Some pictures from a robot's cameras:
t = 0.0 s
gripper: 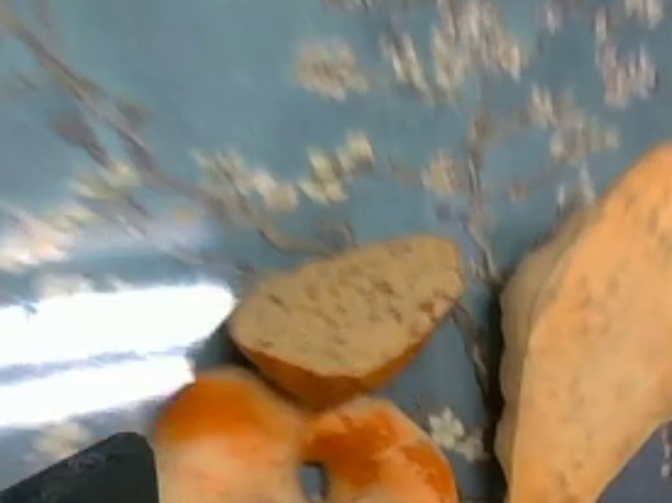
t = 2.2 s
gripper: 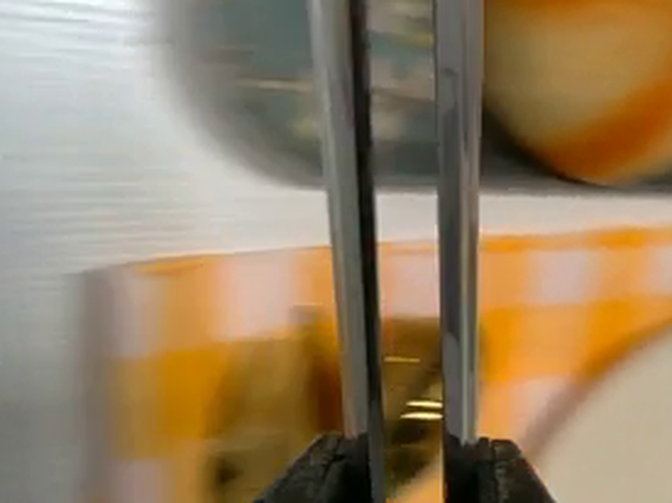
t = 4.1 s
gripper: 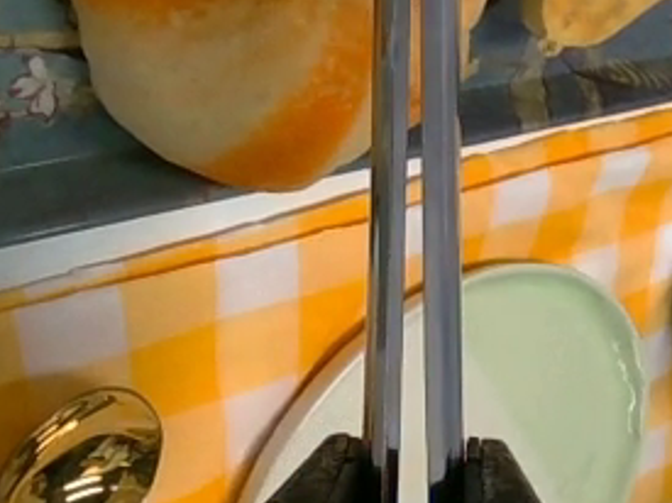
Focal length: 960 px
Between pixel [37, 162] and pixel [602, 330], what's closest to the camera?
pixel [37, 162]

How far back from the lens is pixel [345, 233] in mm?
278

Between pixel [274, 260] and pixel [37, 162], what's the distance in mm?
68

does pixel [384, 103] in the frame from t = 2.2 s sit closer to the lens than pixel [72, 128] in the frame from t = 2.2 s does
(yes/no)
no

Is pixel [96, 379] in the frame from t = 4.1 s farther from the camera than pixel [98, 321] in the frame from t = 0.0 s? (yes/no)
no

